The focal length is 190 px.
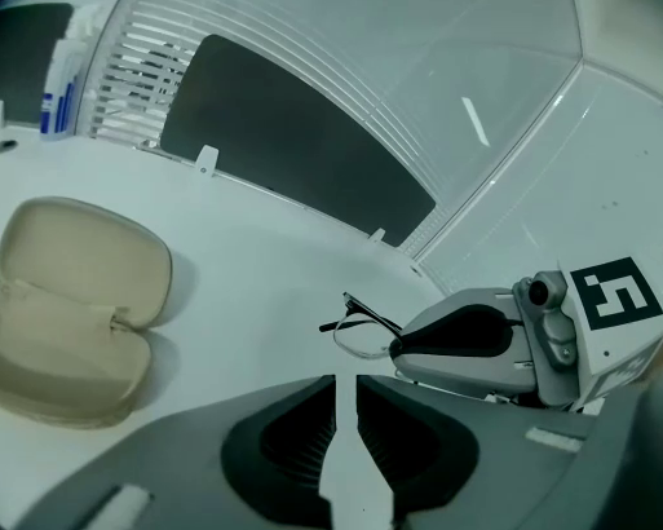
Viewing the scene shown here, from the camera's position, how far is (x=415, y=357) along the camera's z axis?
12.0cm

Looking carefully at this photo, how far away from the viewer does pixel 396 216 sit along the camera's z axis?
657 millimetres

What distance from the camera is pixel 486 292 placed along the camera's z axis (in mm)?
135

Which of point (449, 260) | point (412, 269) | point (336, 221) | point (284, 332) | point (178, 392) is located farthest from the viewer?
point (449, 260)

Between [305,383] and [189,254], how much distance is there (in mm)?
203

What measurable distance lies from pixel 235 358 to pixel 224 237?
0.175 m

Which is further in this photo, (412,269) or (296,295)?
(412,269)

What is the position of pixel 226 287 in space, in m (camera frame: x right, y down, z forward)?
(-0.114, 0.023, 0.199)

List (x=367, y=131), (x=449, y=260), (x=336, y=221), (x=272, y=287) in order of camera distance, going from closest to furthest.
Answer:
(x=272, y=287), (x=367, y=131), (x=336, y=221), (x=449, y=260)

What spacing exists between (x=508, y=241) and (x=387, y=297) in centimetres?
71.1

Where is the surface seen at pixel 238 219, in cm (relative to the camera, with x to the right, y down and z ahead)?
(-15.4, -7.7, 30.7)

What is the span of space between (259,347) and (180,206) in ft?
0.792

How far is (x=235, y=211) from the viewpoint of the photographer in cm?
32.1

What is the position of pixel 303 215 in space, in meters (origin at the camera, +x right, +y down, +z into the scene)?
(-0.070, -0.122, 0.471)

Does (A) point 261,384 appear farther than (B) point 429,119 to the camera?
No

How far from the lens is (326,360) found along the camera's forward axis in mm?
198

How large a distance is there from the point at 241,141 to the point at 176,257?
0.979ft

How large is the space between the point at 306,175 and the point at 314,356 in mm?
414

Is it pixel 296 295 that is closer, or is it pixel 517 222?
pixel 296 295

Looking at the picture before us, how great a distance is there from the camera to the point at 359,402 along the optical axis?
0.299ft

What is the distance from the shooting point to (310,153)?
42.5 cm

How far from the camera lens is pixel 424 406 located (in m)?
0.056

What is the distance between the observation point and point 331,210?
0.551 m
